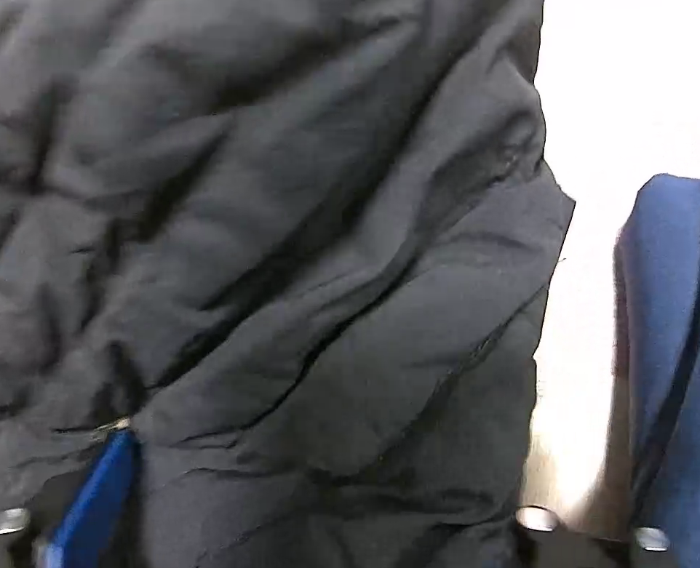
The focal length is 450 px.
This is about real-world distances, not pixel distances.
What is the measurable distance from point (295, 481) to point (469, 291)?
0.200 feet

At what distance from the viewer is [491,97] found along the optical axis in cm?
10.3

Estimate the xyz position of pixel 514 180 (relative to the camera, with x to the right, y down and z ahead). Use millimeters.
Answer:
(46, -28, 115)

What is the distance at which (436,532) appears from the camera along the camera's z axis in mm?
94

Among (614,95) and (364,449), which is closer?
(364,449)

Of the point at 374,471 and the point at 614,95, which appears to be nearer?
the point at 374,471

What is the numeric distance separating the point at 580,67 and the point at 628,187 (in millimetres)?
48

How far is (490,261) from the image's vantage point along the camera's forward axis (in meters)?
0.108

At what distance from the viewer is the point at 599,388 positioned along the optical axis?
0.123 m

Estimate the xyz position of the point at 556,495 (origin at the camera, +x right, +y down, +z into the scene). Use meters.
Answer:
(0.068, 0.064, 0.120)

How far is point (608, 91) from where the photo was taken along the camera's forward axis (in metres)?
0.136

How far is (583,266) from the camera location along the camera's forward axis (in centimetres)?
12.9

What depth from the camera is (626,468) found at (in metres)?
0.117

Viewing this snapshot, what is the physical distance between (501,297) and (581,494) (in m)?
0.074

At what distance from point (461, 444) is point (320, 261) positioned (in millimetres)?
56

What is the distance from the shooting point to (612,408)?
12.1 cm

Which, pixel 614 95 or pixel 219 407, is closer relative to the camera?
pixel 219 407

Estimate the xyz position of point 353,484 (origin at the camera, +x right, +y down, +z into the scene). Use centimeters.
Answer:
(0.2, 4.7, 9.8)

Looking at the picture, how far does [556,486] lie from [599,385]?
34mm

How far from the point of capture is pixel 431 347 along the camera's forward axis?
3.99 inches
